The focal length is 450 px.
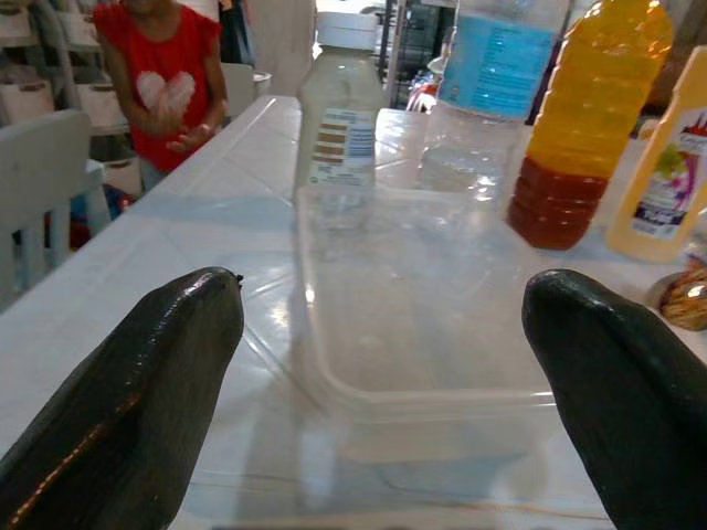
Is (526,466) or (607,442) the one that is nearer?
(607,442)

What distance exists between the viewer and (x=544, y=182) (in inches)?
13.06

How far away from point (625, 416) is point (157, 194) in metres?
0.35

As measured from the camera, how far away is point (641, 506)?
66 mm

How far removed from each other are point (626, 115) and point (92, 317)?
1.118 ft

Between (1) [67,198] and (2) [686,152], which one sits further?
(1) [67,198]

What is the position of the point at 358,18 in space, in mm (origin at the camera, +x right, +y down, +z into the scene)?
(0, -146, 264)

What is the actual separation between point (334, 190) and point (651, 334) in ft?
0.70

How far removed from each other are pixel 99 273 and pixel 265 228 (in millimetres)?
109

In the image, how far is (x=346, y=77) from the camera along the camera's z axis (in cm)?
27.4

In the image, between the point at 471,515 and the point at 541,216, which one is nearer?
the point at 471,515

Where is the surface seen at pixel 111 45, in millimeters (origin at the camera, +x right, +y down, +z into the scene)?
(-635, -562, 1142)

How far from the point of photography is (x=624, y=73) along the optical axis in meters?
0.29

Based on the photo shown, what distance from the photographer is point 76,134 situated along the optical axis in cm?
88.6

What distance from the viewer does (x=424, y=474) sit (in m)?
0.16

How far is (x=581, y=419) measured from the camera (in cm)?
8.0

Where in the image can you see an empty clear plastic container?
[426, 320]

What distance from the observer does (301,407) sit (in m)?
0.18
